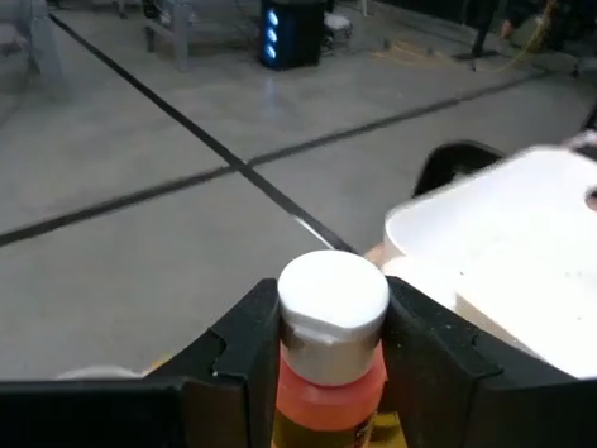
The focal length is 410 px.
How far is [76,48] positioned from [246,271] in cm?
292.4

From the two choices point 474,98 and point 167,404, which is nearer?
point 167,404

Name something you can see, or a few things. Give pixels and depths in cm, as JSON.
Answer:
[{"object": "orange paint bottle", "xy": [329, 363], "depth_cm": 9.3}]

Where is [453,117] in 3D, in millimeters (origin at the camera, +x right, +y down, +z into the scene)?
(1079, -745, 2861)

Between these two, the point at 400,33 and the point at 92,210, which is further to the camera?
the point at 400,33

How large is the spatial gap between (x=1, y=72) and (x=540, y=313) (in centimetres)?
326.5

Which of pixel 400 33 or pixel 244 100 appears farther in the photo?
pixel 400 33

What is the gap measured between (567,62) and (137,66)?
3992mm

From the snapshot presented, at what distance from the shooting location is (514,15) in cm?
417.2

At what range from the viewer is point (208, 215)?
68.11 inches

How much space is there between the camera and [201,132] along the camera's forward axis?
7.675 ft

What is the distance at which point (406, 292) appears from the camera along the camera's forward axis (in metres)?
0.094

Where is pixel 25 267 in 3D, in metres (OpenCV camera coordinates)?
(-0.949, 0.152, 1.406)

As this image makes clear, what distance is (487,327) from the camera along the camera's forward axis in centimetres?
16.0

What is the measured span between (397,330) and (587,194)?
0.914 ft

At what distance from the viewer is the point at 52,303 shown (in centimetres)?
129.9

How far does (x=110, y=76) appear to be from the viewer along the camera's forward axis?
9.518ft

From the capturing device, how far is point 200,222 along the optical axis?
66.40 inches
